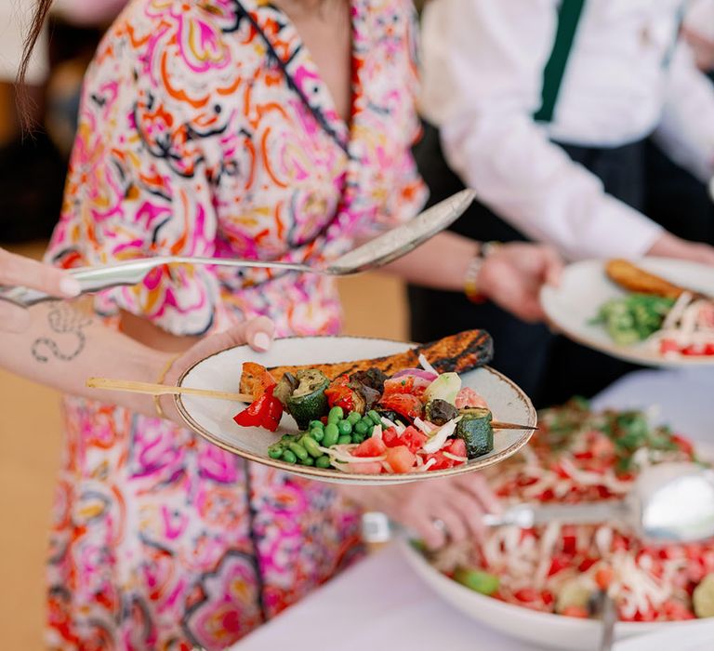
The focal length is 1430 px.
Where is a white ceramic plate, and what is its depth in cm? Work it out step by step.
Position in the image: (323, 353)
Opposite edges: (178, 398), (535, 418)
Size in pixels = sqrt((535 - 178)^2 + (418 - 398)^2) = 358 px
Real size ≈ 25.0 cm
Distance from the camera = focal length * real size / size in pixels = 1430 * 25.0 / 358 = 99.9 cm
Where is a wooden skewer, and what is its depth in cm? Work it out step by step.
Position in the image: (202, 392)
Opposite edges: (86, 381), (533, 426)
Size in pixels = sqrt((533 - 86)^2 + (426 - 381)^2) = 449 px
Real size ≈ 29.9 cm
Distance from the camera = focal length * real size / size in pixels = 1430 * 29.9 / 449 = 95.2 cm
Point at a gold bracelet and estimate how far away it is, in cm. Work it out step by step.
Position in the image: (161, 381)
Opposite edges: (158, 416), (175, 355)
Size in pixels = sqrt((175 - 158)^2 + (416 - 355)^2) = 63 px
Real size ≈ 4.7 cm
Distance from the camera = focal length * real size / size in pixels = 1430 * 4.7 / 63 = 106.7 cm
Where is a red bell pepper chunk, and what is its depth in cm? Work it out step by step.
Position in the image: (262, 412)
Opposite edges: (239, 424), (282, 403)
Size in pixels = sqrt((282 - 239)^2 + (424 - 403)^2) = 48 px
Real size ≈ 3.3 cm
Distance from the camera = focal length * real size / size in pixels = 1430 * 3.3 / 48 = 98.3 cm
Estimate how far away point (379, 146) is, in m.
1.411
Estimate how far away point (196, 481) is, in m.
1.423
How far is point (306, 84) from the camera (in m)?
1.322
